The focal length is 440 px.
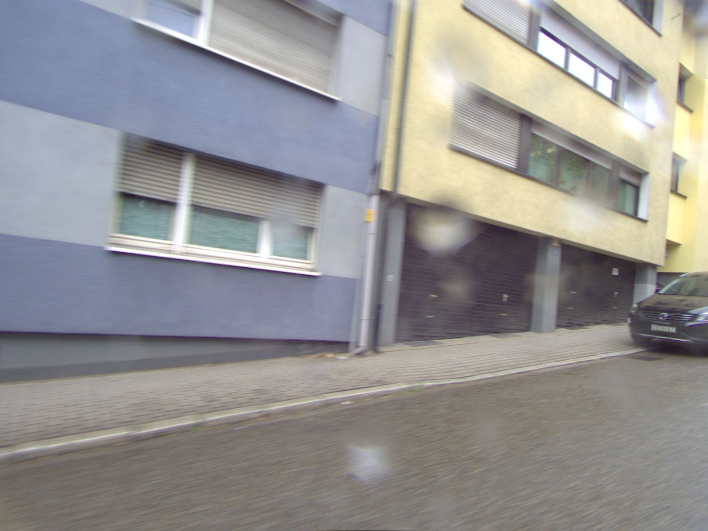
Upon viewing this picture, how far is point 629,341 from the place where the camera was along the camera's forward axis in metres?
9.53

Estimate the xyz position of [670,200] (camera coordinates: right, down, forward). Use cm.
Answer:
(1080, -215, 1453)

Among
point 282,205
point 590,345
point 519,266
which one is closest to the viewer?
point 282,205

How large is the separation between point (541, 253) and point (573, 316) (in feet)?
7.46

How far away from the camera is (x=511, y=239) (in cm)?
1028

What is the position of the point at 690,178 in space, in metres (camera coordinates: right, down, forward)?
(11.71, -2.91, 14.76)

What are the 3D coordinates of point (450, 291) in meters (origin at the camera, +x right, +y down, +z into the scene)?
(2.07, 0.54, 9.29)

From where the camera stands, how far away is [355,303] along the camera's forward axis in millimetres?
7266

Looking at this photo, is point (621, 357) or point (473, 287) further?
point (473, 287)

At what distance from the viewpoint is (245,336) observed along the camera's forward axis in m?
6.47

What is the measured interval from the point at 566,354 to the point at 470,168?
13.0 feet

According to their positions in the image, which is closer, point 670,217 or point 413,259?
point 413,259

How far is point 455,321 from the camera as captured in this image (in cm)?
935

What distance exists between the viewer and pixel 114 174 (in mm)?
5687

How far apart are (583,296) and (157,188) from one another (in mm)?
11007

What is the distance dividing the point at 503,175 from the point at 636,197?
6.39m

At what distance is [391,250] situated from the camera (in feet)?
26.7

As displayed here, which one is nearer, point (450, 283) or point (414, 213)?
point (414, 213)

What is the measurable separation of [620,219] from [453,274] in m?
6.24

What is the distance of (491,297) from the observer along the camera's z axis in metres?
10.1

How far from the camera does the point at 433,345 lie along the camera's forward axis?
822 centimetres

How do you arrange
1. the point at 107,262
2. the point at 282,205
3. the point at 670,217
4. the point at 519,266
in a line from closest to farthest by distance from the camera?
the point at 107,262 → the point at 282,205 → the point at 519,266 → the point at 670,217

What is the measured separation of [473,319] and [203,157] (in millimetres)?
6447
